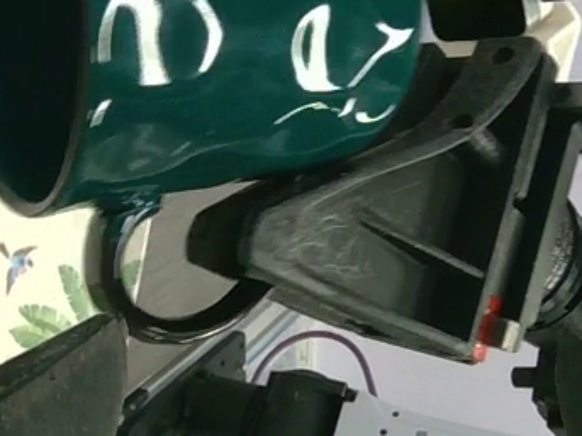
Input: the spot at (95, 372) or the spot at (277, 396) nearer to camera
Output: the spot at (95, 372)
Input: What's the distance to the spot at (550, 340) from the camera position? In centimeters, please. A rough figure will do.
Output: about 28 cm
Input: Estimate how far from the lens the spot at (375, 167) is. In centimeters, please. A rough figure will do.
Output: about 19 cm
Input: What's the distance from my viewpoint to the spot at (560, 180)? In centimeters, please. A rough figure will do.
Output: about 22 cm
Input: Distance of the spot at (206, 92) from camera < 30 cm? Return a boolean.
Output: true
